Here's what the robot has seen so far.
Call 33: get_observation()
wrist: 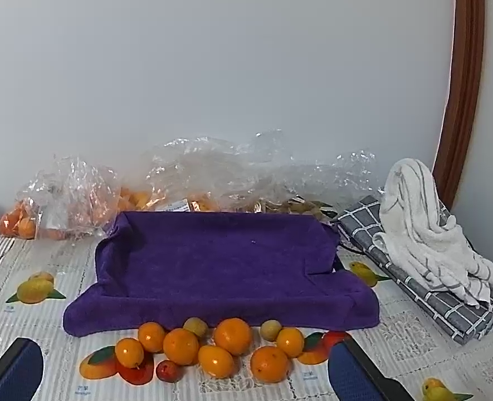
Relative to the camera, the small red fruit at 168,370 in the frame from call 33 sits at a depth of 305 mm.
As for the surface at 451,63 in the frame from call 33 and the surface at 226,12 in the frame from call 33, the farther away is the surface at 451,63 in the frame from call 33.
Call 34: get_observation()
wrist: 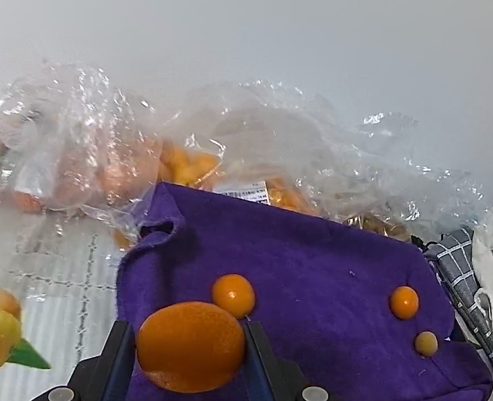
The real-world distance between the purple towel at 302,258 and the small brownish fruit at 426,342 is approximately 157 mm.
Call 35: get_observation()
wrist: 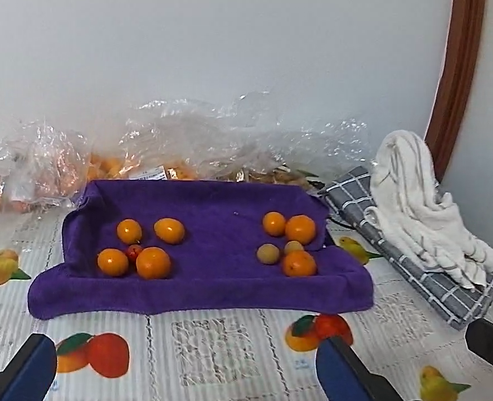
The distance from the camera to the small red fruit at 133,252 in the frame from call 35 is 379 mm.
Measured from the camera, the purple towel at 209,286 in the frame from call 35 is 341 mm away.
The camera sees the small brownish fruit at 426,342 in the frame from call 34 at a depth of 284 mm.
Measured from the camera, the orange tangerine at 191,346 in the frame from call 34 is 98 mm away.
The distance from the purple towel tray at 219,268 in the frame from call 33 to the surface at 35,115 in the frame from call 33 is 449 mm.
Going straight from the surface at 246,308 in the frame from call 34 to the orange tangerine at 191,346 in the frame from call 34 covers 142 mm.
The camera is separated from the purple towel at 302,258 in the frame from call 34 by 341 mm.
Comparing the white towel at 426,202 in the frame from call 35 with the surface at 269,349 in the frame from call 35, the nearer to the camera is the surface at 269,349 in the frame from call 35.
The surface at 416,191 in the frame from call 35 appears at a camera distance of 483 mm.
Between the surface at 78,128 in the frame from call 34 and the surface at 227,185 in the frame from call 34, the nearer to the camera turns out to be the surface at 78,128 in the frame from call 34.
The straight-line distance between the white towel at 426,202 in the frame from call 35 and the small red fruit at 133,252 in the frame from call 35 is 418 mm.
